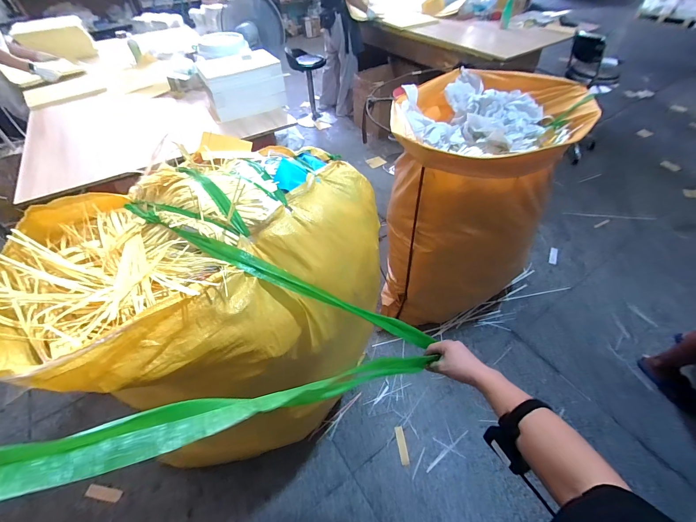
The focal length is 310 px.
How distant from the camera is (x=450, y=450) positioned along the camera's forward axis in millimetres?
1327

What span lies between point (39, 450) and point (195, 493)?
4.359ft

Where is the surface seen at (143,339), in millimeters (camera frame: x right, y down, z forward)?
(-311, 120, 473)

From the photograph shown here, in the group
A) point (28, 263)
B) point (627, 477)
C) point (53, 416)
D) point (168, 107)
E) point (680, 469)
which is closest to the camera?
point (28, 263)

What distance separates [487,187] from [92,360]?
1205mm

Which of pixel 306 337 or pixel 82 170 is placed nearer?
pixel 306 337

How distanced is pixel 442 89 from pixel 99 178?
163.1 cm

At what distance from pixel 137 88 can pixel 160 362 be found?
2.16m

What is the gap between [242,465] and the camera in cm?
133.4

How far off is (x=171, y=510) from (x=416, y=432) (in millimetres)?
1059

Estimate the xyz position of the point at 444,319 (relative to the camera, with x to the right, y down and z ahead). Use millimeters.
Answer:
(535, 324, 1731)

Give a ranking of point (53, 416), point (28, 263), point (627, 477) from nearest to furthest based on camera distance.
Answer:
point (28, 263), point (627, 477), point (53, 416)

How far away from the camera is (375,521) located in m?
1.18

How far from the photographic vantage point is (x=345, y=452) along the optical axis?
1.36 m

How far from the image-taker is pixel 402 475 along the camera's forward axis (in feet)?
4.20

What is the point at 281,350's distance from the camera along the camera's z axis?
63.7 centimetres

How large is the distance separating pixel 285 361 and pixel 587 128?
4.300 feet

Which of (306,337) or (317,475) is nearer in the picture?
(306,337)

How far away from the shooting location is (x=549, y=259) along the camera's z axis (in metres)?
2.08

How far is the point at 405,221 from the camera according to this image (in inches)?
52.93

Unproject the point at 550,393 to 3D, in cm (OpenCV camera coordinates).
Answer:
(97.9, 63.8, 149.8)

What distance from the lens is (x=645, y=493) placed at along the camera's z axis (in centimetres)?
130.6

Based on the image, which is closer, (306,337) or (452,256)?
(306,337)
